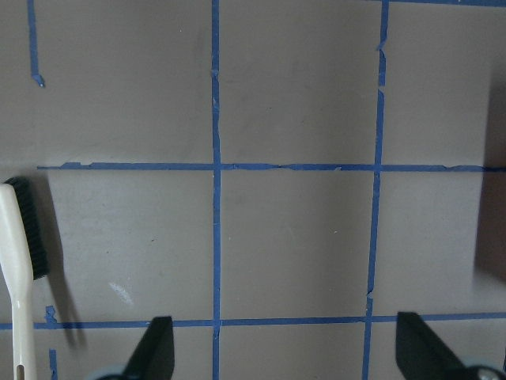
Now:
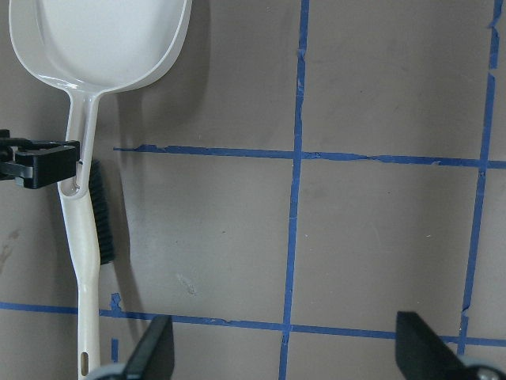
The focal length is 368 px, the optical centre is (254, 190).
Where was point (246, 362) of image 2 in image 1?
[181, 358]
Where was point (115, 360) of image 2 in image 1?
[54, 369]
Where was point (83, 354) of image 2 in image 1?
[19, 366]
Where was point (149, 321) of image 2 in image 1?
[86, 329]
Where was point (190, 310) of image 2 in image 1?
[125, 316]
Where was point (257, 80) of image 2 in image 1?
[175, 98]
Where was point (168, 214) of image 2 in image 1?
[98, 227]
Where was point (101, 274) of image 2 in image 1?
[35, 289]
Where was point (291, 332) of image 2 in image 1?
[221, 327]
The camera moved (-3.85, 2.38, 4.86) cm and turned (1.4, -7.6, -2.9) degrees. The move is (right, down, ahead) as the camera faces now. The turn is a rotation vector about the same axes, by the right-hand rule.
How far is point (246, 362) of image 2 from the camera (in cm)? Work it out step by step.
Same point in image 1: (181, 358)
Lens distortion: small
Without the rotation = (181, 358) rotated by (-1.4, 7.6, 2.9) degrees = (222, 363)
Shift in x = 222 − 246 = -24 px
Pixels from centre = 222 − 254 = -32 px
Depth = (focal length × move right − pixels from centre × move ahead) / shift = (368 × (-3.85) − (-32) × 4.86) / (-24) = (-1416.8 − (-155.52)) / (-24) = -1261.28 / (-24) = 52.6 cm
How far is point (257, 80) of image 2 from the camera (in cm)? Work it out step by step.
Same point in image 1: (175, 98)
Lens distortion: small
Without the rotation = (175, 98) rotated by (-1.4, 7.6, 2.9) degrees = (230, 107)
Shift in x = 230 − 257 = -27 px
Pixels from centre = 230 − 254 = -24 px
Depth = (focal length × move right − pixels from centre × move ahead) / shift = (368 × (-3.85) − (-24) × 4.86) / (-27) = (-1416.8 − (-116.64)) / (-27) = -1300.16 / (-27) = 48.2 cm
